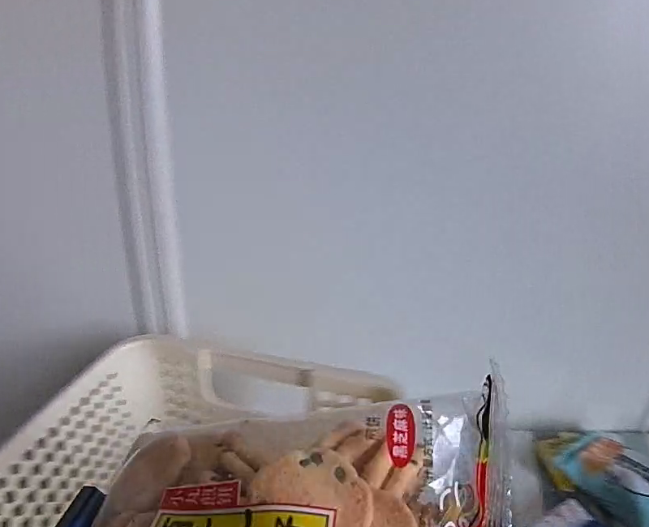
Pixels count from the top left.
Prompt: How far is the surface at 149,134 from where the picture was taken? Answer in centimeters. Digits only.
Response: 31.3

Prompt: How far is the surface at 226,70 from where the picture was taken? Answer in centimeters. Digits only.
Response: 30.0

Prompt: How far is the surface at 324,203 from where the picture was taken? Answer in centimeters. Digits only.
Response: 33.0

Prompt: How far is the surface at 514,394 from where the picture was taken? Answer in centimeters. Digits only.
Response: 37.6

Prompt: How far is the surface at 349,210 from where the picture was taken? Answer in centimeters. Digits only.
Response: 33.1

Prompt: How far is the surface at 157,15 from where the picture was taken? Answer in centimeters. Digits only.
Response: 28.5

